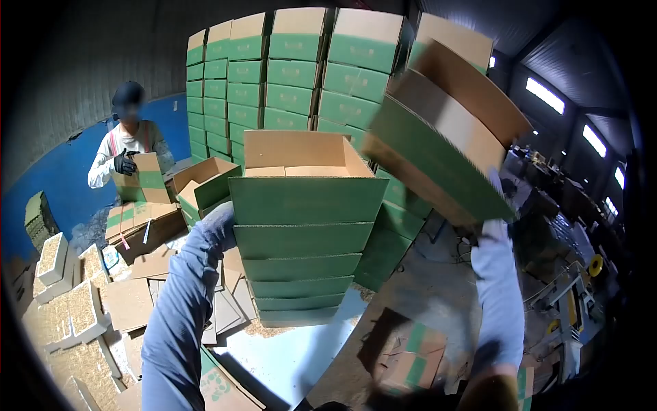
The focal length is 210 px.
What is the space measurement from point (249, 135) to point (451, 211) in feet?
1.423

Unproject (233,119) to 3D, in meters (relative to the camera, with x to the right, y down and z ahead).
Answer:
(-0.359, -0.347, 0.783)

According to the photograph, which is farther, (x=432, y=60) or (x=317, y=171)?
(x=317, y=171)

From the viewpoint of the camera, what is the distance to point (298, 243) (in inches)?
14.67

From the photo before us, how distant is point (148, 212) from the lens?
766 millimetres

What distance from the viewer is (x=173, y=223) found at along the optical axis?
0.809 meters

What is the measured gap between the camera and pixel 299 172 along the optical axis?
1.572 ft

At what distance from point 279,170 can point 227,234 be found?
211 mm

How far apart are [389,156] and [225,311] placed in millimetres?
708

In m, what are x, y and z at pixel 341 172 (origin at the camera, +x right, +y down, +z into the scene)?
(0.053, -0.071, 0.497)

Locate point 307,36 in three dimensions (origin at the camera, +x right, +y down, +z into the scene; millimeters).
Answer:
(-36, -477, 467)

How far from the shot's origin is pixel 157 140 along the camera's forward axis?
0.904 m

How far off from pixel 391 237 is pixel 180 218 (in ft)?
2.993

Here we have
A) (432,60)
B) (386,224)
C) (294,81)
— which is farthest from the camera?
(386,224)

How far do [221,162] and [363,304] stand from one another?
2.915 feet

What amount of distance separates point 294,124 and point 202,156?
682mm

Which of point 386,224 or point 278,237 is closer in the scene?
point 278,237

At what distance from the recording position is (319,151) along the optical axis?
0.471m

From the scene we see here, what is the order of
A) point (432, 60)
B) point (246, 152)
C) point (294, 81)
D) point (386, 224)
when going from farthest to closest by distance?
point (386, 224)
point (294, 81)
point (246, 152)
point (432, 60)

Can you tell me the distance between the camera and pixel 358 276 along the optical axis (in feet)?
2.638

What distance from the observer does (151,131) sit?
0.858m

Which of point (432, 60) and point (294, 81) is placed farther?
point (294, 81)

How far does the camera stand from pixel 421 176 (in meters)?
0.304
